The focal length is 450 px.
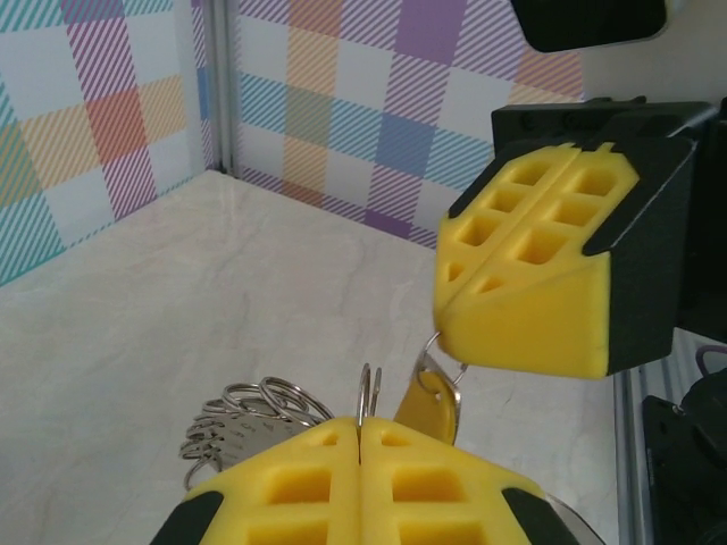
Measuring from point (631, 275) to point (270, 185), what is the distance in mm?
819

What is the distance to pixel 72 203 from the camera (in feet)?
1.956

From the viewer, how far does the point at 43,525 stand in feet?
1.122

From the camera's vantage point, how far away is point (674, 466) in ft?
1.390

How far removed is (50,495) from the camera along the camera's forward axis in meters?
0.359

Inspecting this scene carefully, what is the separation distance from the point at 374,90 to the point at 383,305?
1.113ft

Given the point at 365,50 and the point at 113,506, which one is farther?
the point at 365,50

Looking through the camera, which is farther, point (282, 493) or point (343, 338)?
point (343, 338)

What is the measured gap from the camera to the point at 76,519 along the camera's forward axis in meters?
0.348

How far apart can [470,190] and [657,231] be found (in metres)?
0.049

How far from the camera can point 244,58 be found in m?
0.744

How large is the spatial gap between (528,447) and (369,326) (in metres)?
0.221

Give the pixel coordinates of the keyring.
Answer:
[366,395]

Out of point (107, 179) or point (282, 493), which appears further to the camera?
point (107, 179)

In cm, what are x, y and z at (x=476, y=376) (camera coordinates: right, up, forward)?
(13.8, -11.8, 51.5)

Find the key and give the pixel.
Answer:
[428, 407]

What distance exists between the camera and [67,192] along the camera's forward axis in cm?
58.4

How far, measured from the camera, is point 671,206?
10.0cm

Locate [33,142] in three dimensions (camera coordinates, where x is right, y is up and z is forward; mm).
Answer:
(-382, 156, 522)
